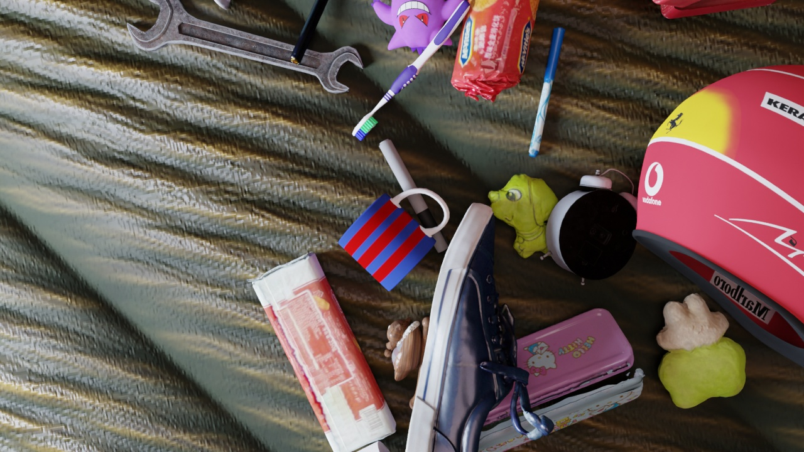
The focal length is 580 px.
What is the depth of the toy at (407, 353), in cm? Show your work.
Edges: (406, 318), (399, 381)
Physical size ≈ 7.0 cm
Apparent size = √((406 - 399)² + (381 - 318)²) = 63 px
Distance = focal length · physical size / apparent size = 580 · 7.0 / 63 = 64.4 cm
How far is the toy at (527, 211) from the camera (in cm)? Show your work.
Edges: (506, 183), (547, 251)
Physical size ≈ 8.7 cm
Apparent size = √((547 - 506)² + (251 - 183)²) = 79 px
Distance = focal length · physical size / apparent size = 580 · 8.7 / 79 = 63.9 cm
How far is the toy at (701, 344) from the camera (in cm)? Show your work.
Edges: (691, 293), (691, 407)
Physical size ≈ 12.3 cm
Apparent size = 407 - 293 = 114 px
Distance = focal length · physical size / apparent size = 580 · 12.3 / 114 = 62.6 cm
